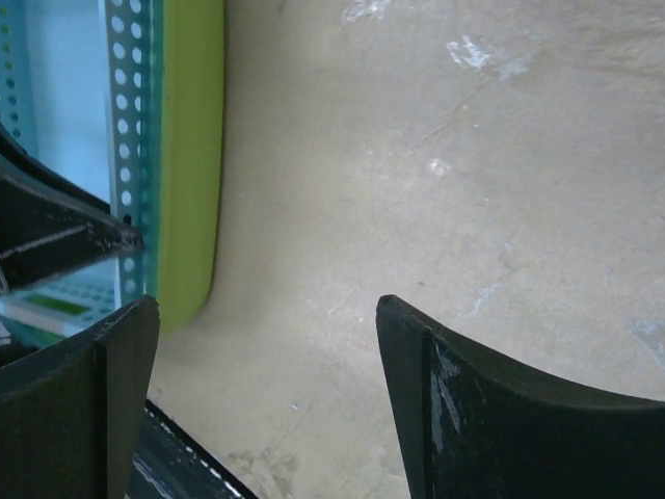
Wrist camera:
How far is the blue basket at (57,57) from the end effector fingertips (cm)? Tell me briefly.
My estimate: 36.4cm.
